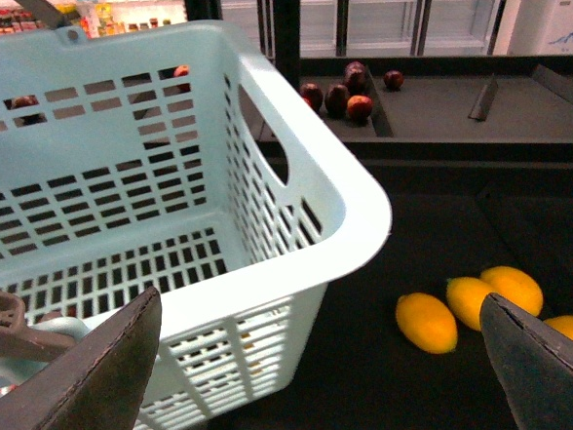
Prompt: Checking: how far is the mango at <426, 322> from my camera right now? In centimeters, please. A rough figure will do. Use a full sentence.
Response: From the lens, the mango at <426, 322> is about 47 centimeters away.

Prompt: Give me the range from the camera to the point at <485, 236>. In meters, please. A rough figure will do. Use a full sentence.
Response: Measured from the camera, the point at <485, 236> is 0.66 meters away.

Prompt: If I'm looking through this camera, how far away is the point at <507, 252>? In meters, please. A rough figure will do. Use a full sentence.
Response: The point at <507, 252> lies at roughly 0.62 meters from the camera.

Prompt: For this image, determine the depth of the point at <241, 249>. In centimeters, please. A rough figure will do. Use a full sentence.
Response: Relative to the camera, the point at <241, 249> sits at a depth of 40 centimeters.

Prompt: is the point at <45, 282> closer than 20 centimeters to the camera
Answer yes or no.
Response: No.

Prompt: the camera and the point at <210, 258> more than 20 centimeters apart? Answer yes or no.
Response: Yes.

